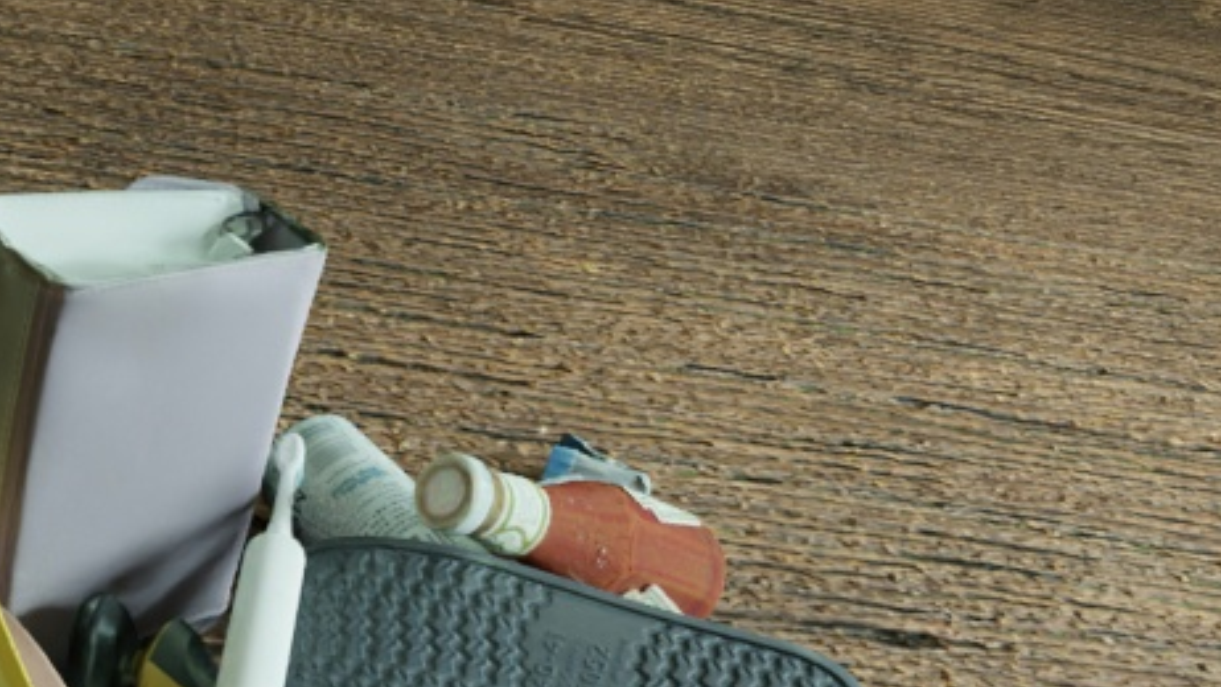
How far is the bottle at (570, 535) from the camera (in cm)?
109.2
